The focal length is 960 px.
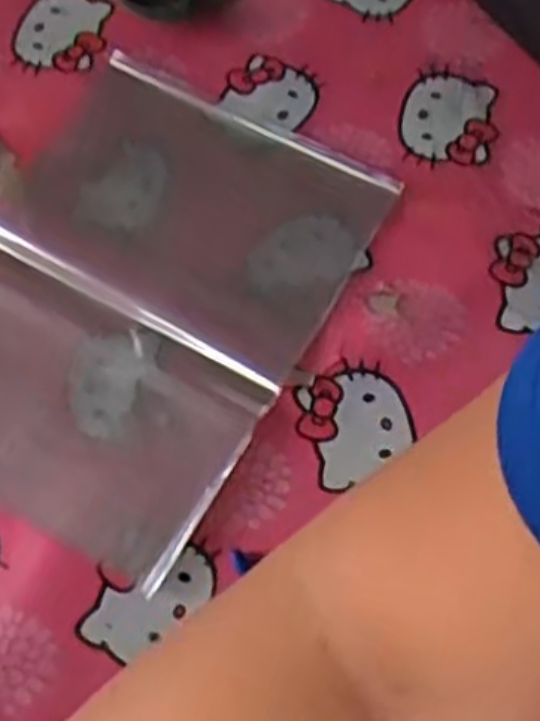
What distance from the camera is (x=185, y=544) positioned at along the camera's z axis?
0.614m

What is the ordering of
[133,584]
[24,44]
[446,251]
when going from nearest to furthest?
[133,584] → [446,251] → [24,44]

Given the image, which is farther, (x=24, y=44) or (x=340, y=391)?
(x=24, y=44)

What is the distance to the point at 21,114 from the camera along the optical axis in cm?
72.3

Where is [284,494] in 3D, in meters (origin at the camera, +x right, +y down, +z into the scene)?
(0.010, 0.085, 0.620)

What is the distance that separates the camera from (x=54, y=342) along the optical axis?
670mm

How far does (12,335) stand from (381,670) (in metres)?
0.472

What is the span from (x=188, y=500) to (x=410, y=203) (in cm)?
26.1

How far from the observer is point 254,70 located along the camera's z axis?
719 millimetres

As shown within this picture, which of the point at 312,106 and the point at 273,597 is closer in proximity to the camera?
the point at 273,597

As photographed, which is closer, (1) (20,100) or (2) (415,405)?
(2) (415,405)

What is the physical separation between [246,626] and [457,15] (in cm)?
58.7

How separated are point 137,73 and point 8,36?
112 millimetres

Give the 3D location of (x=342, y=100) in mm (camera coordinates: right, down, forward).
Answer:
(55, -197, 714)

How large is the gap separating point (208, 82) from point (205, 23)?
0.176ft

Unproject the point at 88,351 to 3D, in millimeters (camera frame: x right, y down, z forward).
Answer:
(-123, -7, 664)

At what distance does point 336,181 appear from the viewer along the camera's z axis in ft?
2.291

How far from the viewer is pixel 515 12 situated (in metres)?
0.705

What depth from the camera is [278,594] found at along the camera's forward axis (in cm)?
27.6

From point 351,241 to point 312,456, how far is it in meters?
0.154

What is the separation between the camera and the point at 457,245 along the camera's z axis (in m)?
0.663

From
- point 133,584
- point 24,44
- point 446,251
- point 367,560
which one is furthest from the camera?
point 24,44

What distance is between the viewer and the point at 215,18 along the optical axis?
729mm
